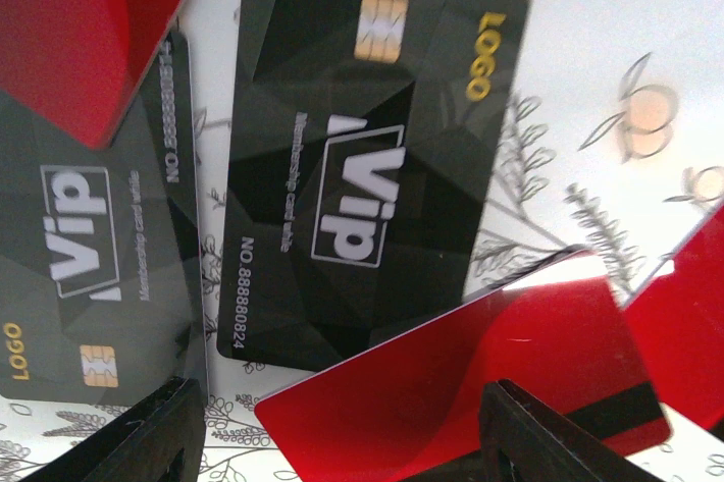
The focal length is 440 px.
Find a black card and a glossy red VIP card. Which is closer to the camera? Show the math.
Black card: pixel (375, 76), depth ≈ 8.6 cm
Glossy red VIP card: pixel (372, 422), depth ≈ 10.6 cm
Depths: 8.6 < 10.6
Closer to the camera: black card
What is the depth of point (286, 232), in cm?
9.5
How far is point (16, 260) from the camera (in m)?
0.10
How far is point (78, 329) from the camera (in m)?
0.10
